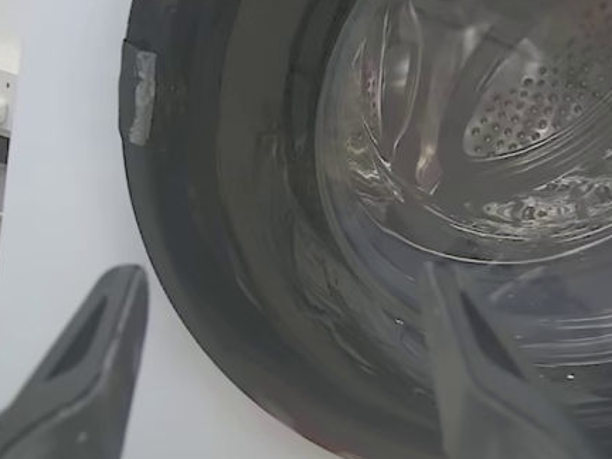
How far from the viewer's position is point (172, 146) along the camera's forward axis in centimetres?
35.6

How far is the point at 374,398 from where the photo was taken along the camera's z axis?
1.512ft

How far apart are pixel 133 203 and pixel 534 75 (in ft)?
0.799

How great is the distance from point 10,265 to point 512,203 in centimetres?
32.6

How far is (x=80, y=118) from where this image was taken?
0.390 m

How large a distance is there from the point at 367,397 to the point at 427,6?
0.246m

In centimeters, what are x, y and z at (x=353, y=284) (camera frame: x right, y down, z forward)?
(3.0, 3.4, 43.9)

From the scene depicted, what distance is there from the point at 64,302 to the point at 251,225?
0.150 m

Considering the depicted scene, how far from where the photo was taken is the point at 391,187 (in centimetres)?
44.5

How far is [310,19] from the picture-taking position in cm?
34.7

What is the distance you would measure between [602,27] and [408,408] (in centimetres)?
26.3

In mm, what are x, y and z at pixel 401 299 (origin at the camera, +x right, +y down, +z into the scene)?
(62, 45, 453)

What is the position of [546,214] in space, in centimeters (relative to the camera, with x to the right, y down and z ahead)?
(15.8, -1.0, 46.1)

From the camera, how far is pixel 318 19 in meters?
0.349

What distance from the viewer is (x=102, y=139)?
397 millimetres

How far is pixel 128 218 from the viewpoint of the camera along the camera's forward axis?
1.395ft

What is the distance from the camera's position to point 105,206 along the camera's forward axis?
420 mm

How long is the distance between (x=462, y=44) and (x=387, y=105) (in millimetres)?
54
